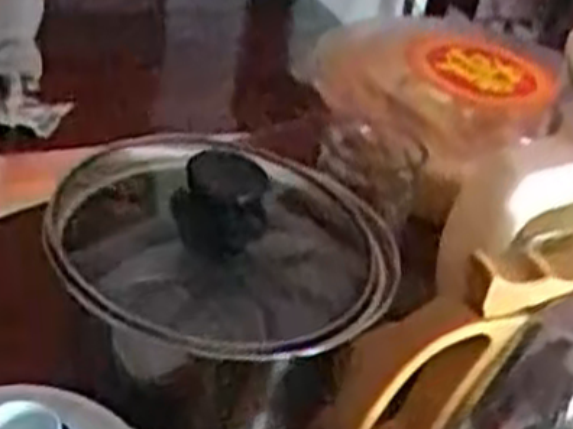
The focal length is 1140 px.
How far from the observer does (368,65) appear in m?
0.902

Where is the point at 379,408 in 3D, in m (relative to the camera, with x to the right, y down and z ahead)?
(0.037, 0.077, 0.448)

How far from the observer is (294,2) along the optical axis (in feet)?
5.940

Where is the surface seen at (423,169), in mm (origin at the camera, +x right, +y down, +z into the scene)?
(81, -26, 685)

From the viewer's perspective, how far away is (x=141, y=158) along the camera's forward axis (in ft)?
1.946

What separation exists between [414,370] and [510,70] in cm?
42.6

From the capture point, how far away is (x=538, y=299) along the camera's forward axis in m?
0.446

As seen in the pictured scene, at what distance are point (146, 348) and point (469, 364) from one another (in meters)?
0.141

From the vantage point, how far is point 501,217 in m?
0.525

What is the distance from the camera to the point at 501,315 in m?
0.443

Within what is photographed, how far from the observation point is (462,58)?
2.673 ft

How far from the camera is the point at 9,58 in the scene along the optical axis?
1.174 m

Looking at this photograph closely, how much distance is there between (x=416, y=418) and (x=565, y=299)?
0.075 m

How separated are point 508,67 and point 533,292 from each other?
413 millimetres

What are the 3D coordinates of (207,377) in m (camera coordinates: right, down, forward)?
(-0.036, 0.075, 0.515)

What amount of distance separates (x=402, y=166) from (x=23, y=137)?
0.743 m

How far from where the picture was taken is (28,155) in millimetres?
1323
